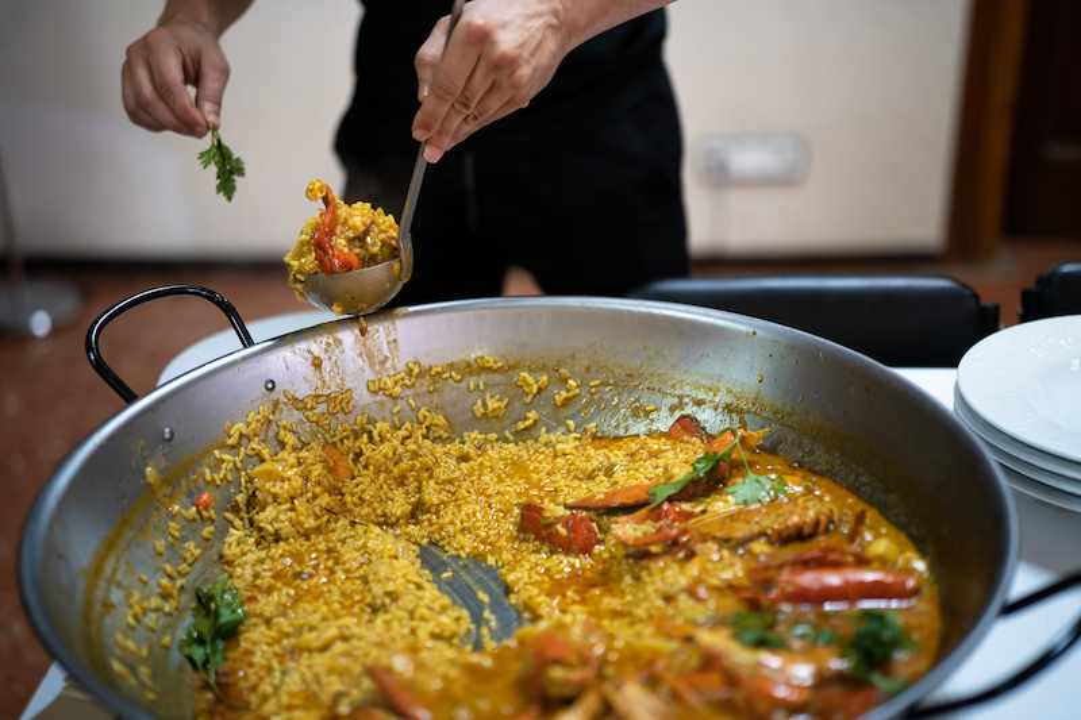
Query: Determine the length of the cilantro leaf located at (212, 631).
Result: around 0.085 meters
Query: In the real world, how wide is the red crab leg located at (842, 585)?
Result: around 0.023 meters
Query: how big is the red crab leg located at (842, 585) lengthwise
Result: around 0.104 meters
